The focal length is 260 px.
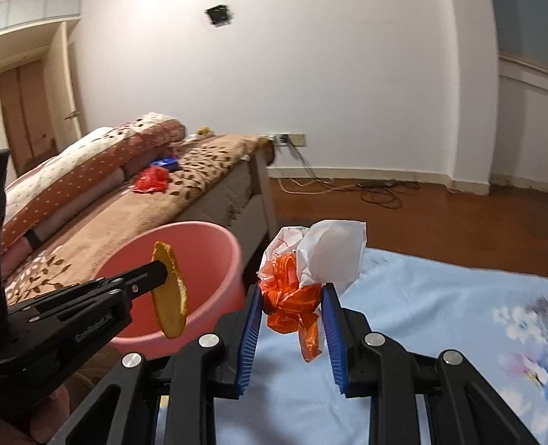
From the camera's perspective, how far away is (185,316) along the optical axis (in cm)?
17.6

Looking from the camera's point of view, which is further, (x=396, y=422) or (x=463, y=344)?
(x=463, y=344)

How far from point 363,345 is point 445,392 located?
0.104 ft

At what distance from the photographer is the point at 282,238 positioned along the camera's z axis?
139 mm

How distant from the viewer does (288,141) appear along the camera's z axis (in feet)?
5.599

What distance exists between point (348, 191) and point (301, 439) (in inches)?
59.11

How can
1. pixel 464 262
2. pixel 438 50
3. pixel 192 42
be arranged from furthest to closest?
1. pixel 192 42
2. pixel 438 50
3. pixel 464 262

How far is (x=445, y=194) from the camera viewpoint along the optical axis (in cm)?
136.9

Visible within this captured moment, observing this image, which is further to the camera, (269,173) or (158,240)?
(269,173)

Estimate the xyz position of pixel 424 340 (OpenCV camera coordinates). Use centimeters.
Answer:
(14.0, 11.2, 19.6)

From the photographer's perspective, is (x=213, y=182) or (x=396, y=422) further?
(x=213, y=182)

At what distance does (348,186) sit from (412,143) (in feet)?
1.691

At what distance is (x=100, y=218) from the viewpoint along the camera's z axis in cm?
49.3

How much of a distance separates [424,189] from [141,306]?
1.626 meters

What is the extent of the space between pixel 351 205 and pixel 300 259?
1351 millimetres

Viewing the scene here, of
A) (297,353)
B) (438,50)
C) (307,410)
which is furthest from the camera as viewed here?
(438,50)

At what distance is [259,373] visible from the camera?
202 mm

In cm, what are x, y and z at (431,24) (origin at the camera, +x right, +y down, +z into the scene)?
(88.8, -117.9, 97.6)

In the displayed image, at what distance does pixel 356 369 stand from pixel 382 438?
0.029 meters

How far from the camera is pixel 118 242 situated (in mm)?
425

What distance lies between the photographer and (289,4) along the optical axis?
1.193m

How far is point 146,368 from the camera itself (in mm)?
66

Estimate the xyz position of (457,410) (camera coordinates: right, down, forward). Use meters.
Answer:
(0.046, 0.048, 0.040)
